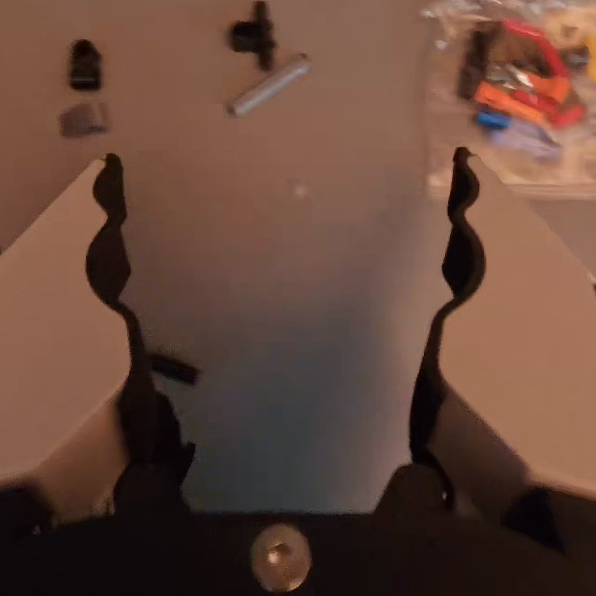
- Does the camera see the spot at pixel column 153, row 171 from a shorter distance than the spot at pixel column 288, row 566?
A) No
B) Yes
- A
- Does the spot at pixel column 29, row 302 lie farther from the camera than the spot at pixel column 334, row 124?
A) Yes
B) No
- B
- The spot at pixel column 102, row 127 is how far from the camera?
A) 15.8cm
B) 9.9cm
- A
